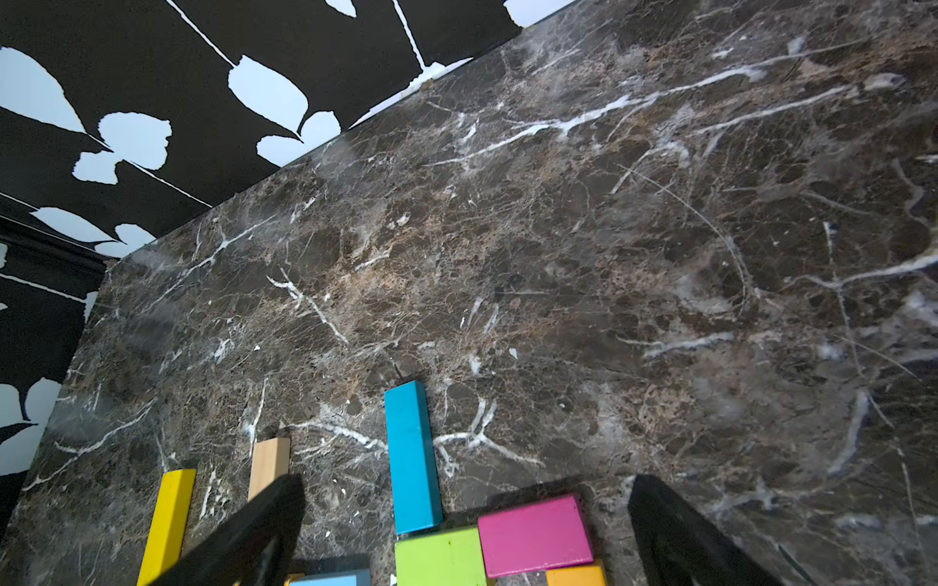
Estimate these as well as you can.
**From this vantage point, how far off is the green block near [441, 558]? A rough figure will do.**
8 inches or so.

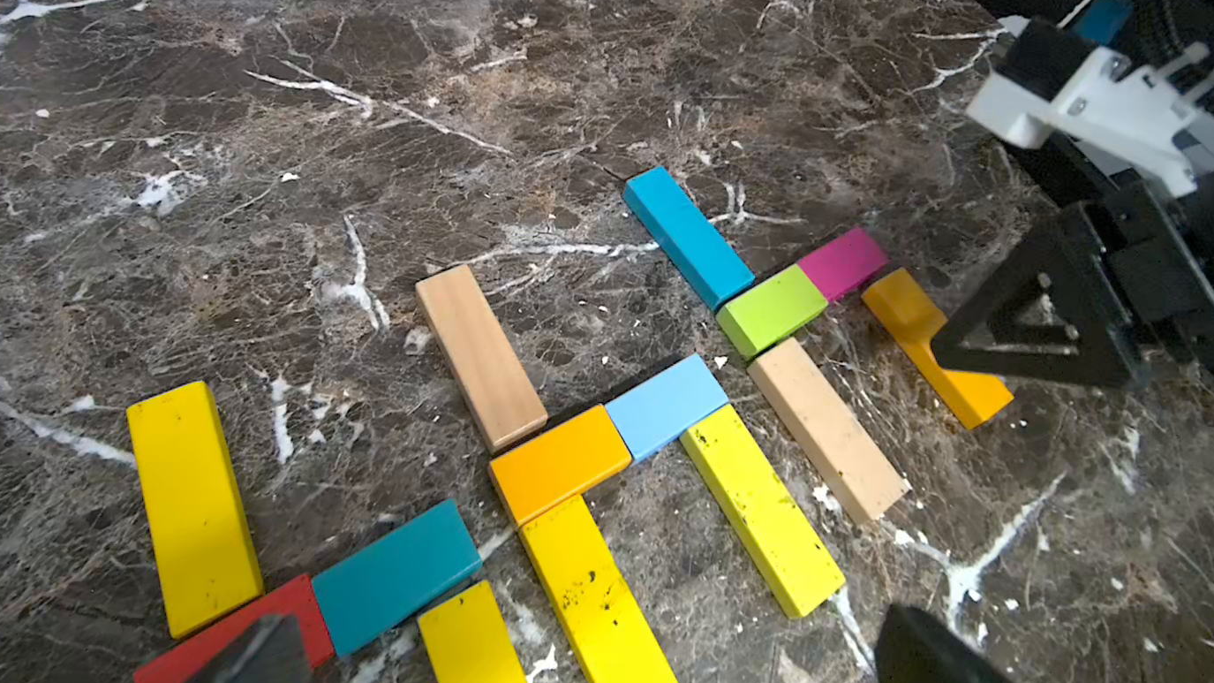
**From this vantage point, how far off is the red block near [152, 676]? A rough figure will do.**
8 inches or so.

